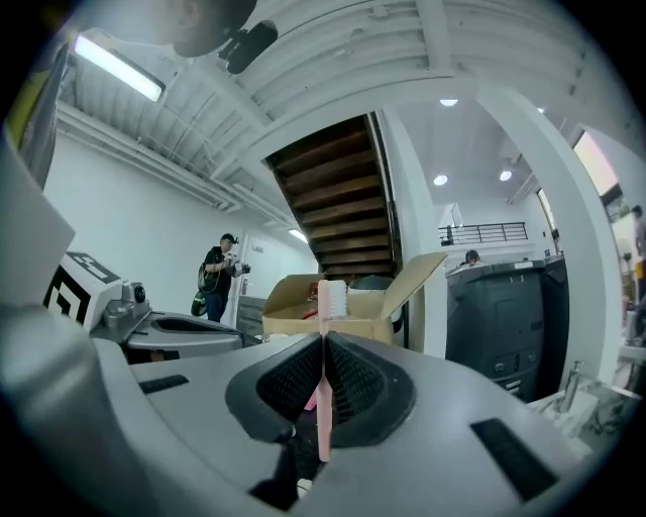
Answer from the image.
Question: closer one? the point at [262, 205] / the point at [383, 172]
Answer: The point at [383, 172], it seems.

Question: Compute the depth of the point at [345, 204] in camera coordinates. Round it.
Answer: The point at [345, 204] sits about 1.9 m away.

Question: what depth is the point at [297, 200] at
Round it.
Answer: Maybe 2.0 m.

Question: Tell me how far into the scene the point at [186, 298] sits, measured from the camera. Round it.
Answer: About 1.8 m.

